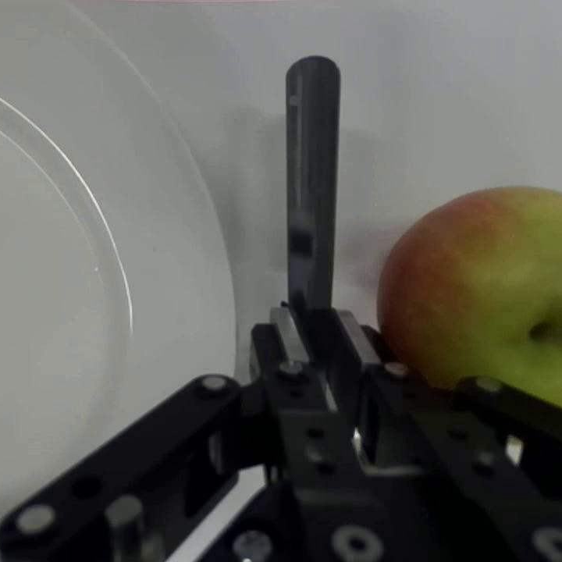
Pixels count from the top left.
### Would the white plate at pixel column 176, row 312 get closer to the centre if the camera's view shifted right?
no

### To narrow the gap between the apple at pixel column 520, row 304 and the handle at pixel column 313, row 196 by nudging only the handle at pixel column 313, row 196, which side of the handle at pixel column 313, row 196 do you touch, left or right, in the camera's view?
left

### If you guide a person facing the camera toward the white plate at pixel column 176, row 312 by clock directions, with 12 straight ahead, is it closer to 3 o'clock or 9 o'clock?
3 o'clock

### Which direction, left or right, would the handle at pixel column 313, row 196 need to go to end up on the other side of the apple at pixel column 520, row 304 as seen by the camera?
right

